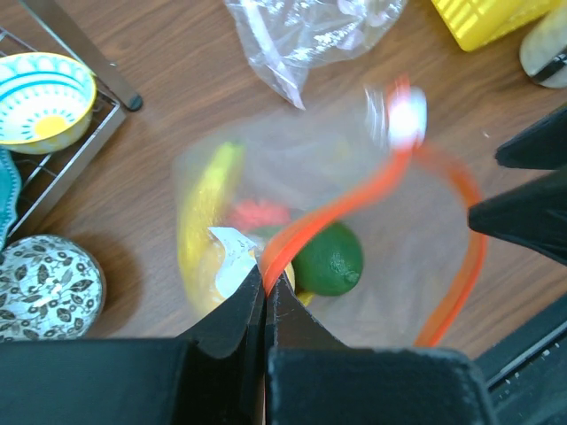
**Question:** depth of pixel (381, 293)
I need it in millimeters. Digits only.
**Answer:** 392

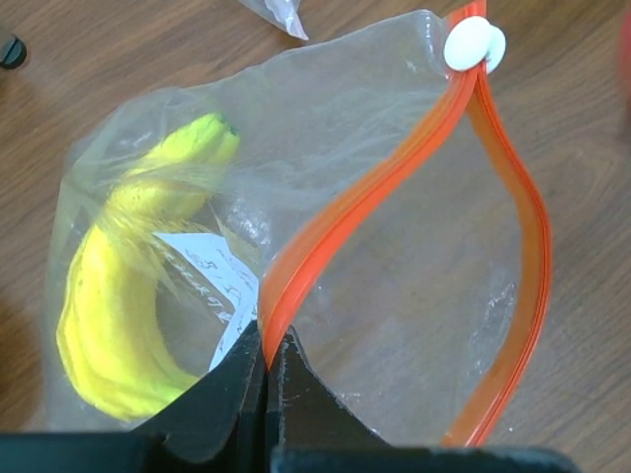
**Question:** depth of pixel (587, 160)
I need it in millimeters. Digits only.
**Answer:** 346

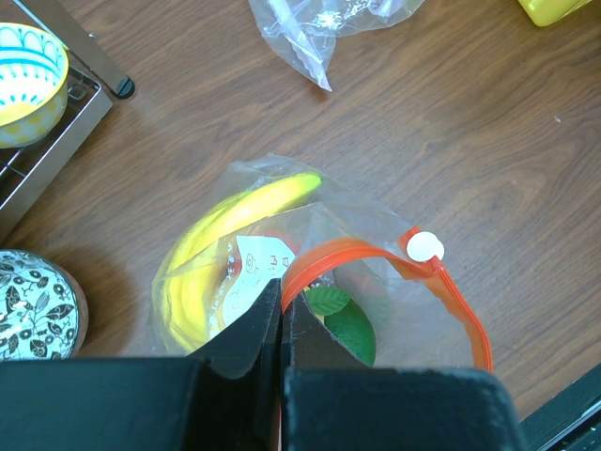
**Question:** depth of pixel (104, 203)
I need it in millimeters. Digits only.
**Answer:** 343

